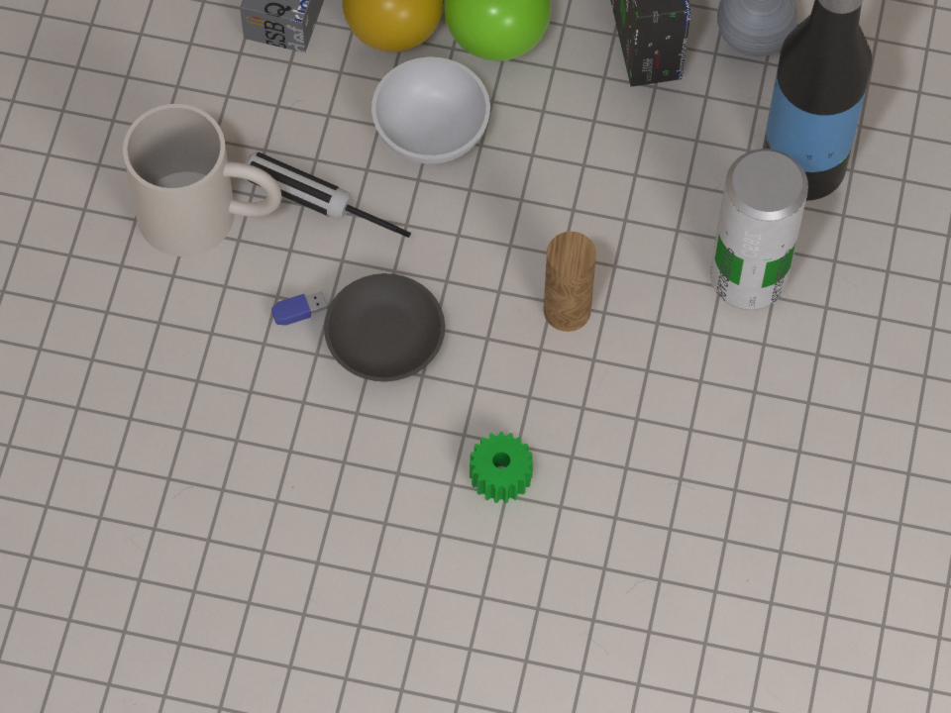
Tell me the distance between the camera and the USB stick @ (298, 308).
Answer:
About 1.92 metres.
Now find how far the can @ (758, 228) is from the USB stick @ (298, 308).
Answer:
About 0.32 metres.
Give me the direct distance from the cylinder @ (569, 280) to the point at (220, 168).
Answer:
About 0.24 metres.
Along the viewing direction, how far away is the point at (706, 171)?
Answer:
About 1.98 metres.
